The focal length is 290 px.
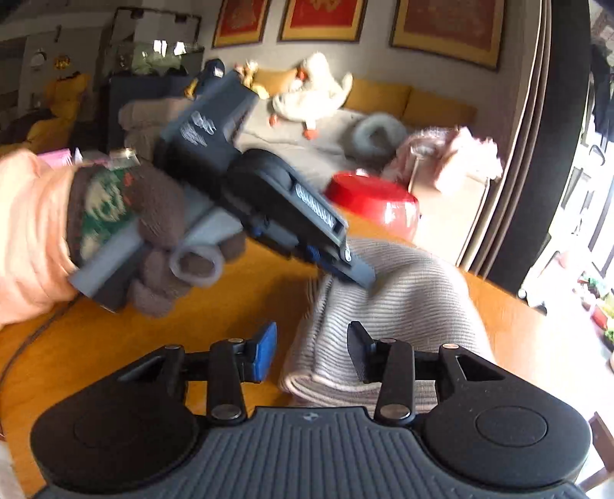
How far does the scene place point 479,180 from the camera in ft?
2.38

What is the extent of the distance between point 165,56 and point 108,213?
3.24m

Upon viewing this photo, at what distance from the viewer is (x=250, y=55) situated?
198.5 centimetres

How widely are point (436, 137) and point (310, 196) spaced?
2.729 ft

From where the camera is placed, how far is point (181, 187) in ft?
0.57

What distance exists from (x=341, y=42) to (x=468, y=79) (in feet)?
2.94

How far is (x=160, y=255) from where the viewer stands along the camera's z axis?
6.13 inches

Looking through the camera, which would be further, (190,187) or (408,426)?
(190,187)

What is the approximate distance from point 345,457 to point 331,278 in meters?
0.20

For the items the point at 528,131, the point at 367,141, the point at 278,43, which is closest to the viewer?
the point at 528,131

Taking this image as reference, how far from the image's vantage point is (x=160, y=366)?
0.08m

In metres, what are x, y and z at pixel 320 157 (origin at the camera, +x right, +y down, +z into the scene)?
(0.045, -0.503, 1.344)

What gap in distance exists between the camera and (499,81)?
111.9cm

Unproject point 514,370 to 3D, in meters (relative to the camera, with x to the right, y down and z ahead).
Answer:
(0.234, 0.126, 0.250)

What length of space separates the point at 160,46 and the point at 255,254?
3151 mm

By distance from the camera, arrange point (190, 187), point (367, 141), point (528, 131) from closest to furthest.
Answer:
point (190, 187) < point (528, 131) < point (367, 141)

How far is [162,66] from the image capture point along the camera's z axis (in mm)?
2184

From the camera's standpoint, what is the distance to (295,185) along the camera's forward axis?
0.16m

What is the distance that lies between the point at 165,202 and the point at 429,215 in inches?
32.74

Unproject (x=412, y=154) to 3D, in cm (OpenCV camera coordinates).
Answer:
(33.4, -34.7, 85.5)

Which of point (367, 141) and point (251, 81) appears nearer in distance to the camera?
point (367, 141)

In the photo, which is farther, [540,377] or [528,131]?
[528,131]

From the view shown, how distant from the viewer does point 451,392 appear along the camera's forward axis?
0.201 feet
